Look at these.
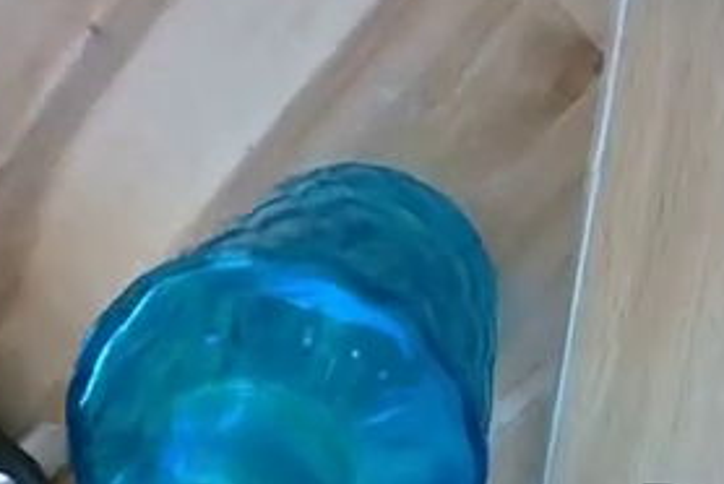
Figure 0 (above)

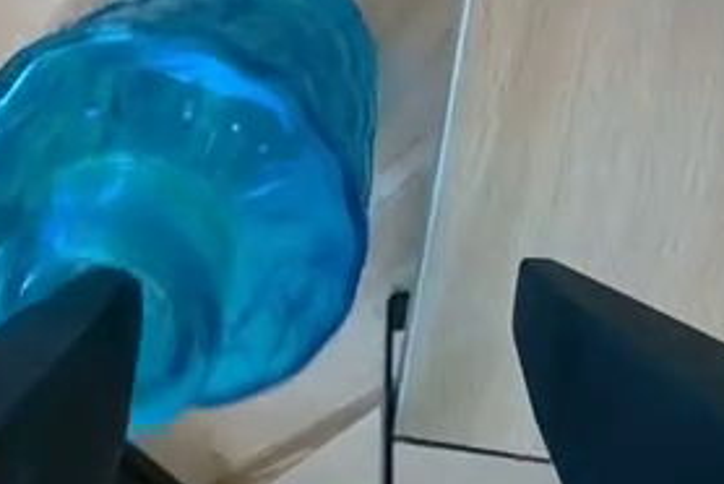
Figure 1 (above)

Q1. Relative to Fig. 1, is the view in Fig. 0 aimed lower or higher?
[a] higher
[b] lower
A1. [a]

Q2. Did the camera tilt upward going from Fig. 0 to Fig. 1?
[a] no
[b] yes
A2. [a]

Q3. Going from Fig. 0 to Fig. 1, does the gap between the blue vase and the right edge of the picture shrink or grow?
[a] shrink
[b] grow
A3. [b]

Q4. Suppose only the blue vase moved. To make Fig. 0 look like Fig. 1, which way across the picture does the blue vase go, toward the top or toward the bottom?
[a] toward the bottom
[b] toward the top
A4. [b]

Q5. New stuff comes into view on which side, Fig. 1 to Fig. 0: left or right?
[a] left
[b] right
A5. [a]

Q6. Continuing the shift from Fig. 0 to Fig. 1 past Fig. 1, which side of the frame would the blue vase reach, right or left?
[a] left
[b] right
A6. [a]

